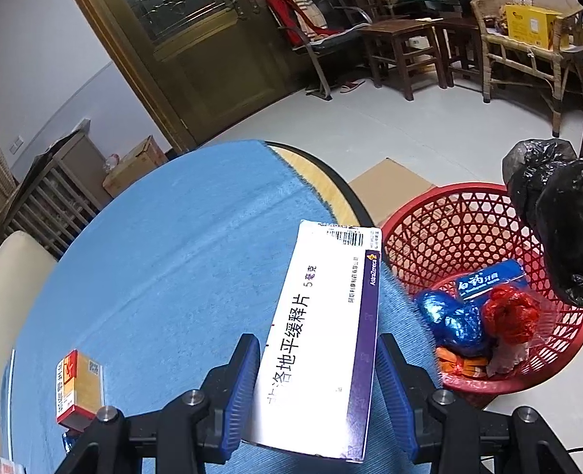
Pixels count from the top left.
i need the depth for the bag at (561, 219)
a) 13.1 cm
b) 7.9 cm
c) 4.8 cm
b) 7.9 cm
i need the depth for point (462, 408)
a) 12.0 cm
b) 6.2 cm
b) 6.2 cm
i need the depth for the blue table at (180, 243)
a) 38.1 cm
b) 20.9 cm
a) 38.1 cm
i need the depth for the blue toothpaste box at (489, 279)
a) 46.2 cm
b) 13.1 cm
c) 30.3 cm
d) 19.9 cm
c) 30.3 cm
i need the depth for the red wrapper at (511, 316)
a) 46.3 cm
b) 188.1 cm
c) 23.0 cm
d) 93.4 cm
c) 23.0 cm
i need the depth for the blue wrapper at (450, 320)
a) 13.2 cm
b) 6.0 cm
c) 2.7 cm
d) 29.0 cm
d) 29.0 cm
